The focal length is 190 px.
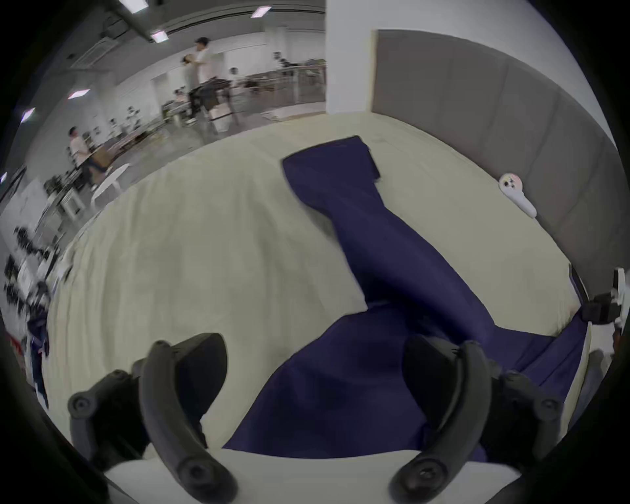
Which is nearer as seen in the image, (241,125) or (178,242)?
(178,242)

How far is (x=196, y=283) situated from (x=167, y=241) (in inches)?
4.56

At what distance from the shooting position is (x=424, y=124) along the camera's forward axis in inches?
18.04

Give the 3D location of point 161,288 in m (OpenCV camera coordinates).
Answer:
(-0.206, 0.049, 0.193)

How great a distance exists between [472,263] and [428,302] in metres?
0.138

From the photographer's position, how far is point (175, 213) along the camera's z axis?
27.9 cm

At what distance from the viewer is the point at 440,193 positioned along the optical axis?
0.290 meters

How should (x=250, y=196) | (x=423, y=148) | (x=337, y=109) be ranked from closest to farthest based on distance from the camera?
(x=250, y=196), (x=423, y=148), (x=337, y=109)

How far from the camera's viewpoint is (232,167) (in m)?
0.357

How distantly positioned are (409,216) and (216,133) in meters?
2.780

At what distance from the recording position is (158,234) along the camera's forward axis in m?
0.251

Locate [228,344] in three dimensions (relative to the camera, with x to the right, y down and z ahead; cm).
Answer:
(-8.7, 9.1, 16.0)

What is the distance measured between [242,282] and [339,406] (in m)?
0.160

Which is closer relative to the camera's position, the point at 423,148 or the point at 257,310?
the point at 257,310

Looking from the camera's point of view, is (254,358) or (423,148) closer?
(254,358)

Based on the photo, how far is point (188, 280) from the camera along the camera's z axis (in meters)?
0.201

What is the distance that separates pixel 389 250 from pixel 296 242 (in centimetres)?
11.4

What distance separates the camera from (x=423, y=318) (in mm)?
145

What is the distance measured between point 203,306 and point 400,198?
321mm

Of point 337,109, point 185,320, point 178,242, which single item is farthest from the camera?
point 337,109

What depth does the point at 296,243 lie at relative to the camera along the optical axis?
229mm

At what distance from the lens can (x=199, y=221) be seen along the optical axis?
0.260m

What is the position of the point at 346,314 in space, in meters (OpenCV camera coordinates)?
(0.031, 0.061, 0.176)
